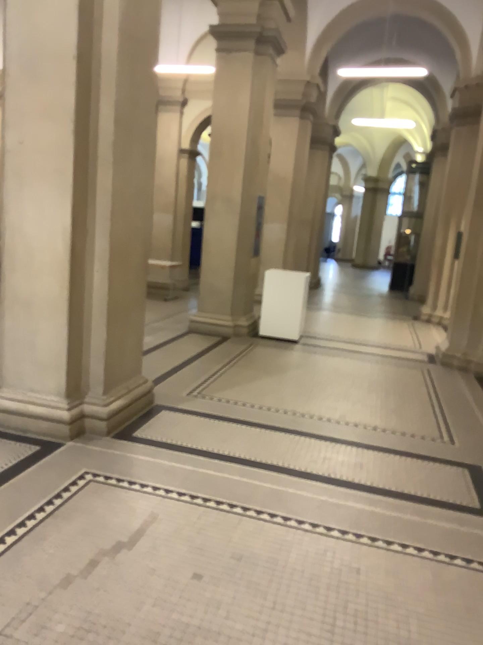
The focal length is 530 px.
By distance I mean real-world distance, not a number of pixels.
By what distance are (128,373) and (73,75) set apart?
7.28 ft

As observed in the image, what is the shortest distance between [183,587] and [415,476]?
1957 mm

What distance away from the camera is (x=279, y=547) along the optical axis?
2701mm

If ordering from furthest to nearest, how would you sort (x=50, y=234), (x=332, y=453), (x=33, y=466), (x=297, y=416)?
(x=297, y=416) > (x=332, y=453) > (x=50, y=234) > (x=33, y=466)

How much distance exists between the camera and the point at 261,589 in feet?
7.78

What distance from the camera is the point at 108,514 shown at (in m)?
2.84

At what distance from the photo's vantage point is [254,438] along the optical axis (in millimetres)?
4047

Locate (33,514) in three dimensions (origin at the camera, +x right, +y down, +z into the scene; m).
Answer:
(-1.09, 1.04, 2.77)

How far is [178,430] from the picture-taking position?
405 centimetres

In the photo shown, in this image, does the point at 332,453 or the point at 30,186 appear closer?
the point at 30,186

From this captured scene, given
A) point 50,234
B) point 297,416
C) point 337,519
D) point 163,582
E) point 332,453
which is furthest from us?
point 297,416

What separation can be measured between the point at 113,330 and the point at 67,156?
4.22ft

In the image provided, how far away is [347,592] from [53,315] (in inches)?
101

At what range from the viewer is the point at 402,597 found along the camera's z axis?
7.87 feet

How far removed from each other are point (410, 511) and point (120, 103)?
3.29m

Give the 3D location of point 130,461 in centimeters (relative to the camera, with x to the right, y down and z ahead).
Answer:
(-72, 96, 347)

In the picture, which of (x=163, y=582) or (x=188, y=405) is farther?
(x=188, y=405)

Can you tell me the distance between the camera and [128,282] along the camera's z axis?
13.7 ft

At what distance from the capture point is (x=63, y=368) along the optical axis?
3.73 m

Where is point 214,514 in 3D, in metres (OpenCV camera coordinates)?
(-0.15, 1.11, 2.94)

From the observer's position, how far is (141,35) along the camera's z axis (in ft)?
11.8

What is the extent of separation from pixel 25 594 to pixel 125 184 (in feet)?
9.04

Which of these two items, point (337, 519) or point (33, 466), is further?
point (33, 466)
